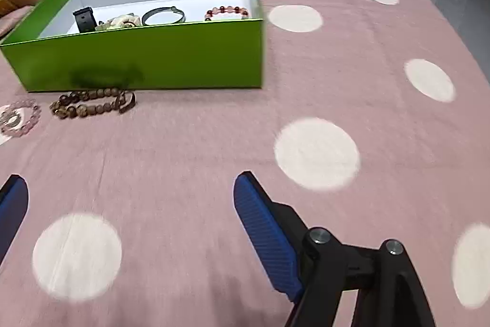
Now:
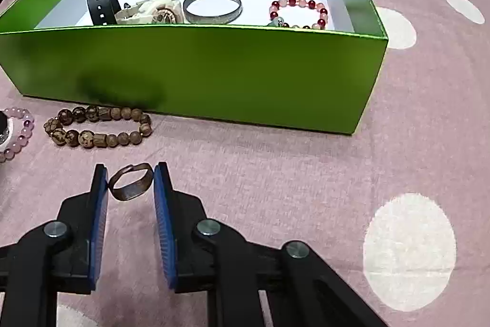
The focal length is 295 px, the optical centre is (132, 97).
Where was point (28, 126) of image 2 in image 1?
[37, 109]
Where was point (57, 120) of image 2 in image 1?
[59, 102]
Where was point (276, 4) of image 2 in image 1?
[209, 12]
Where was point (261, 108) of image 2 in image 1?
[194, 76]
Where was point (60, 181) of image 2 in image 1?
[66, 139]
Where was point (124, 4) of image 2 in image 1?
[99, 21]
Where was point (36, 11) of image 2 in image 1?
[34, 28]
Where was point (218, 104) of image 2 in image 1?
[167, 76]
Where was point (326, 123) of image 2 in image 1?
[239, 81]
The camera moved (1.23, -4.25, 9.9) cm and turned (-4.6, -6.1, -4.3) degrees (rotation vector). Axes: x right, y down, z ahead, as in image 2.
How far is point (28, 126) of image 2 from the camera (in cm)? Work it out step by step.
In image 1: (37, 109)
Lens distortion: too large to triangulate
Depth ≈ 23.0 cm
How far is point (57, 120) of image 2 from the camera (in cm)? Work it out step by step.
In image 1: (59, 102)
Lens distortion: small
Without the rotation = (59, 102) rotated by (4.6, 6.1, 4.3) degrees = (92, 74)
Disparity in y = 74 - 120 = -46 px
Pixels from centre = 74 - 97 = -23 px
Depth = (focal length · move down - pixels from centre · move ahead) / disparity = (295 · (-4.25) - (-23) · 9.9) / (-46) = (-1253.75 - (-227.7)) / (-46) = -1026.05 / (-46) = 22.3 cm
